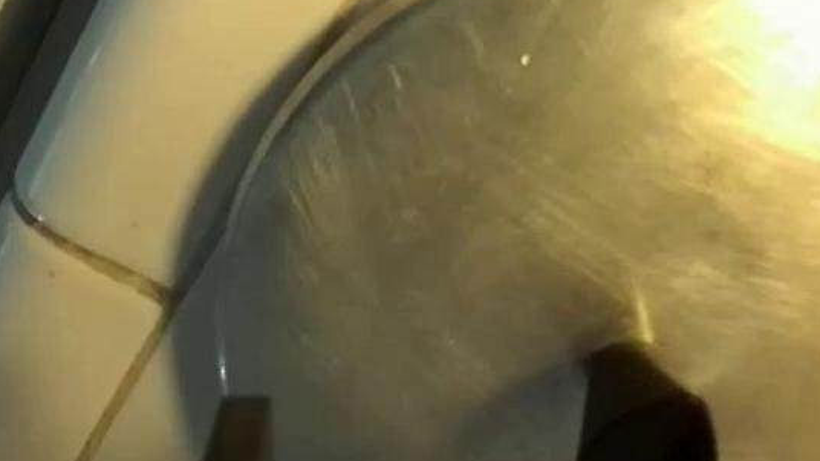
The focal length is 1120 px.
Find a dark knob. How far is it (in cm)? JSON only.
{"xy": [649, 457], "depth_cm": 17.4}
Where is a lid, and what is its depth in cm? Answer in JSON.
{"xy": [453, 196], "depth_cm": 19.7}
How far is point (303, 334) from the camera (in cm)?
21.1
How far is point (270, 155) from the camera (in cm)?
20.0
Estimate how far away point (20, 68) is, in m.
0.280
